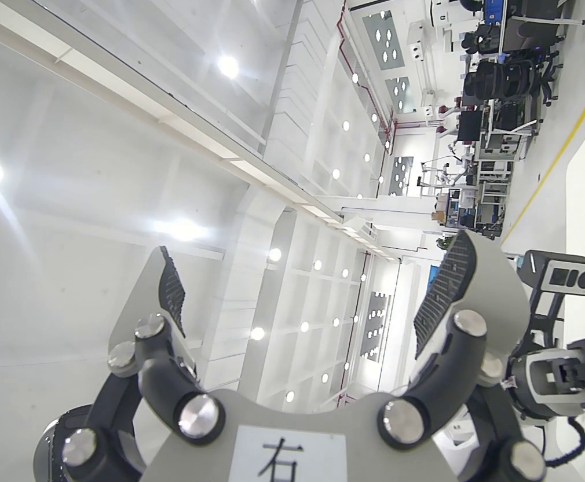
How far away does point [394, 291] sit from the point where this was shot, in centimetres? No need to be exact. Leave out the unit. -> 732
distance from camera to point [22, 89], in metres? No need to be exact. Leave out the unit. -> 2.02
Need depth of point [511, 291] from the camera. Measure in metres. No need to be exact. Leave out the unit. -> 0.09
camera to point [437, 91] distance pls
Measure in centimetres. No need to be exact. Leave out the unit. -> 629
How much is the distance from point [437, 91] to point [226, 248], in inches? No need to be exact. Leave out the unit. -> 242
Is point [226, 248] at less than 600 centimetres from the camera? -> Yes
